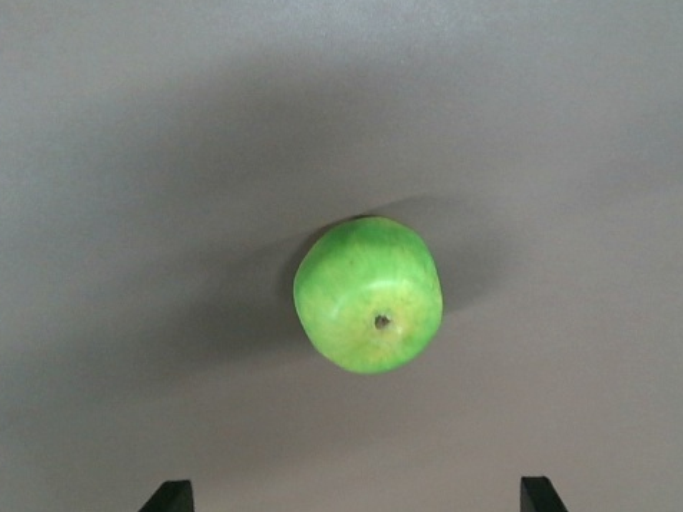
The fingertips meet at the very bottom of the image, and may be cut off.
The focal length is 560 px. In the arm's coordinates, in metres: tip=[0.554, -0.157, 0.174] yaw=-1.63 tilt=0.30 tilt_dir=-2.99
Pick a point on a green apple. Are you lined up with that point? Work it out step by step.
Green apple: at (370, 296)
Spot straight below the gripper: (353, 313)
Error right in the image ≈ 0.009 m
Error up in the image ≈ 0.009 m
Image right, in the arm's axes = (cos(yaw), sin(yaw)) = (cos(-1.63), sin(-1.63)) = (-0.059, -0.998)
Image up, in the arm's axes = (-sin(yaw), cos(yaw)) = (0.998, -0.059)
Move = error right × image right + error up × image up = 0.009 × (-0.059, -0.998) + 0.009 × (0.998, -0.059) = (0.008, -0.010) m
Target = tip + move = (0.554, -0.157) + (0.008, -0.010) = (0.562, -0.167) m
Length of the move = √(0.008² + (-0.010)²) = 0.013 m
Lined up (within 0.02 m)? 0.013 < 0.02, so yes
